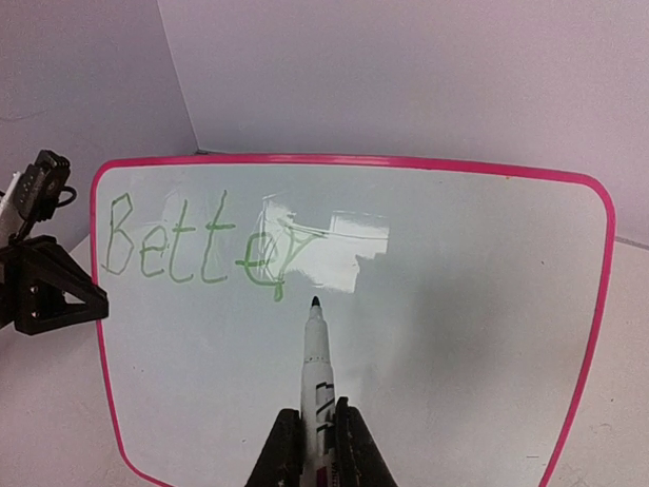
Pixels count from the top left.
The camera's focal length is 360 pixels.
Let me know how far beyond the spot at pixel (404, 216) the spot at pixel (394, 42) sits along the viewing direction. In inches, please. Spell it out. Eleven inches.
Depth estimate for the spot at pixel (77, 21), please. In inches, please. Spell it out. Nineteen inches.
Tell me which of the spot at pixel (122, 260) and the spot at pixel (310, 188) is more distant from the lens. The spot at pixel (122, 260).
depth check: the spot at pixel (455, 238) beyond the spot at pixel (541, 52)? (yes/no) No.
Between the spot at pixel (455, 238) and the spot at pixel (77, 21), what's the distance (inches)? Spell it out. Twenty-nine inches.
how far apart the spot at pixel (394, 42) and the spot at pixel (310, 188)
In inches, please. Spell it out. Fifteen inches.
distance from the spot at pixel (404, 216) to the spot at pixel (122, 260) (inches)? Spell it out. Eight inches.
